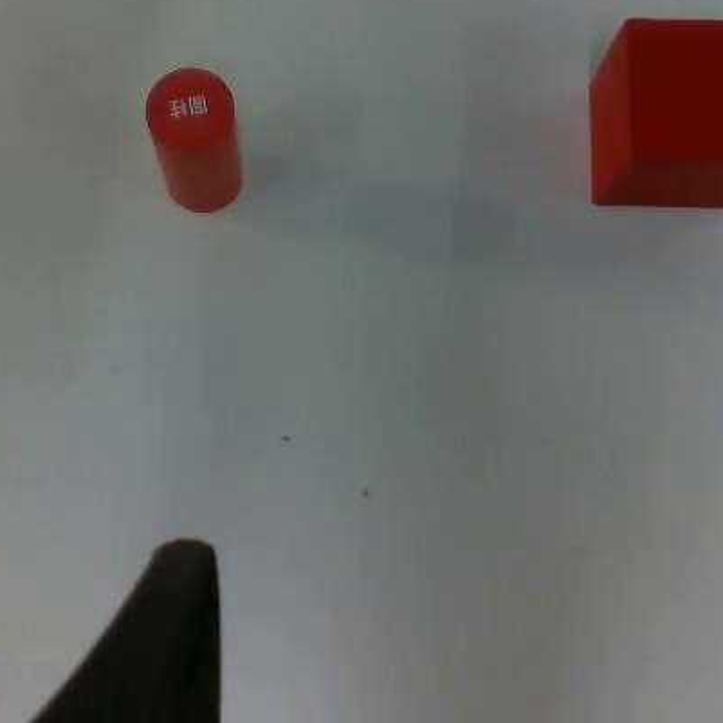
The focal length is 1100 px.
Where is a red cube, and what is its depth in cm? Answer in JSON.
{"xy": [687, 110], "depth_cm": 36.3}
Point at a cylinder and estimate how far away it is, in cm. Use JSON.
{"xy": [197, 141], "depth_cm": 35.4}
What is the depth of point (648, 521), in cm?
37.6
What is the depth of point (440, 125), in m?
0.419
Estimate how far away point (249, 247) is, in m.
0.409
